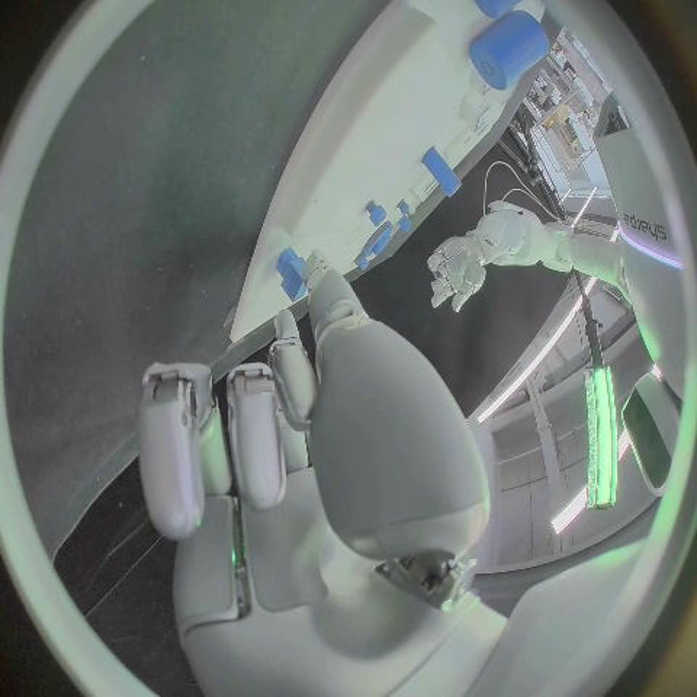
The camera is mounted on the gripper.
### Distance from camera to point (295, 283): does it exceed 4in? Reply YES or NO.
YES

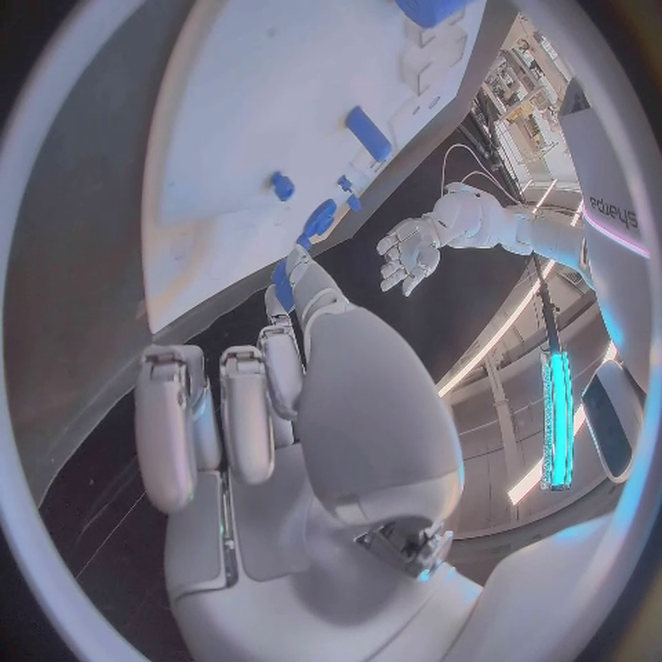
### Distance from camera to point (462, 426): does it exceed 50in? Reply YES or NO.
YES

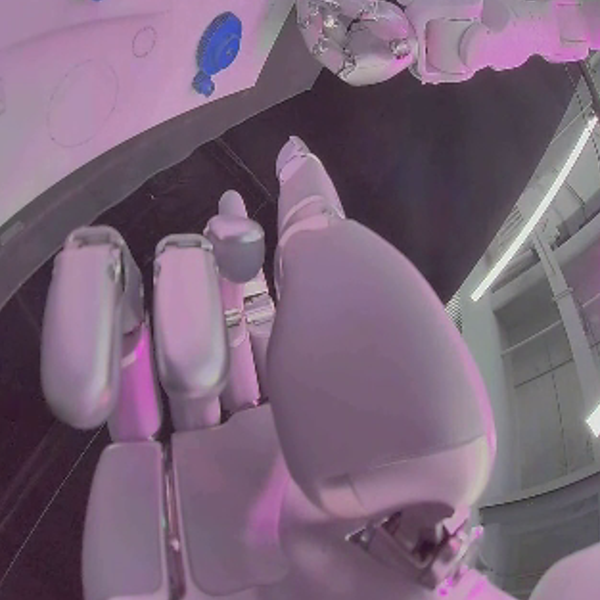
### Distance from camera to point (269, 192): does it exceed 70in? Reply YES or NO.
NO

